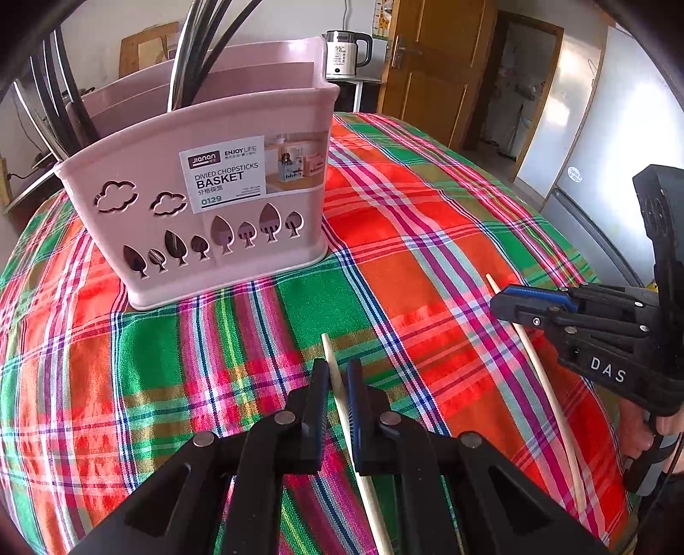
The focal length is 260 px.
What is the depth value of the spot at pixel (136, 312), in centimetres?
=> around 13.3 centimetres
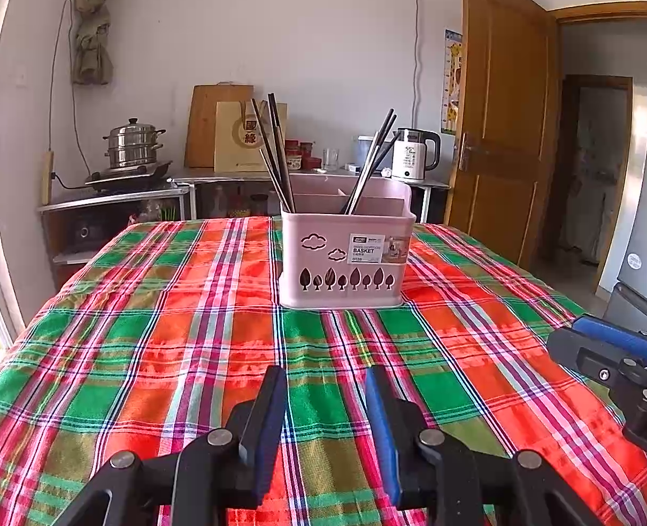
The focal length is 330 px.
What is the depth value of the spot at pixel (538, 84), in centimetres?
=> around 135.3 centimetres
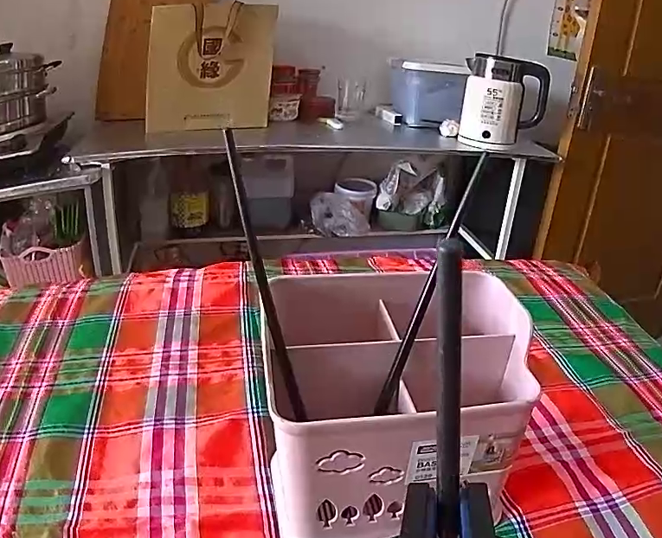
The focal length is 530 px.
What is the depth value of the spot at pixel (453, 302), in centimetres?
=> around 10.4 centimetres
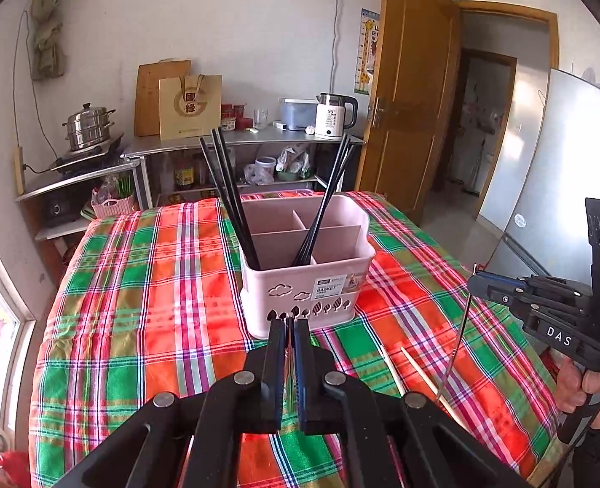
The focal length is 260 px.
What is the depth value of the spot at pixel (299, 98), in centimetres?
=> around 147.9 centimetres
